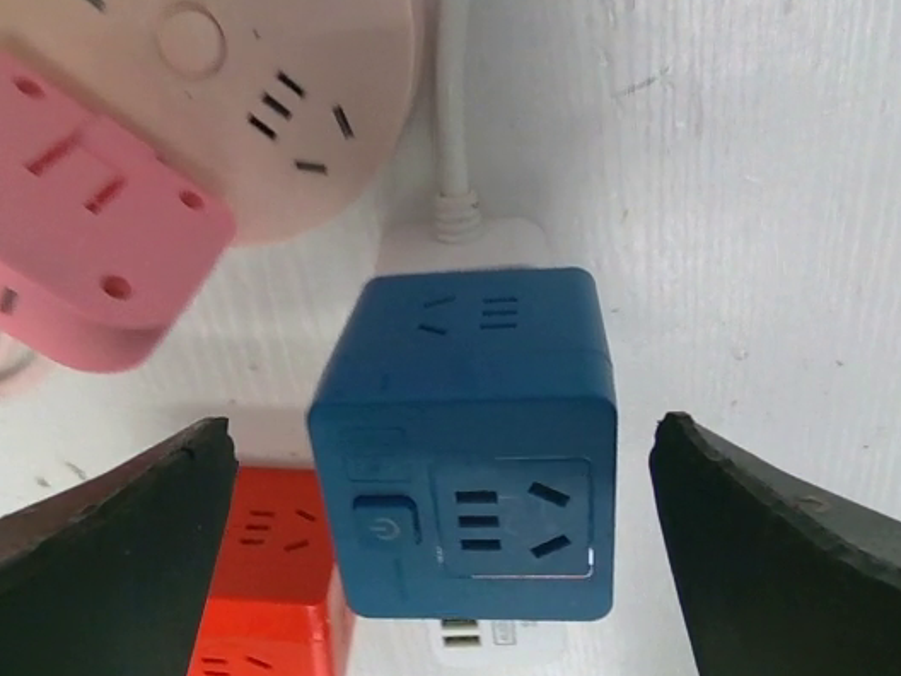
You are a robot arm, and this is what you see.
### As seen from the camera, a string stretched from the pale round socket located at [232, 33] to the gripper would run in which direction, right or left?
right

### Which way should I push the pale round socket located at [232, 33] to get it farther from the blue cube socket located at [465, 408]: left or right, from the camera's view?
left

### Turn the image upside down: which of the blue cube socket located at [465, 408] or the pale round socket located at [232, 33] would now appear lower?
the pale round socket

